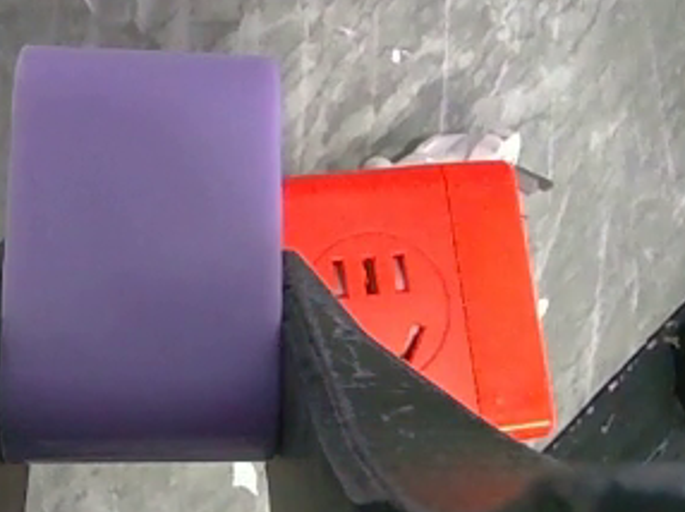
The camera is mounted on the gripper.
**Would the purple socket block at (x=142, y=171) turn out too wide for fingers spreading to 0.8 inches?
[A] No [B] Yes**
B

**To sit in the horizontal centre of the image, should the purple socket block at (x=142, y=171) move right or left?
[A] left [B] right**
B

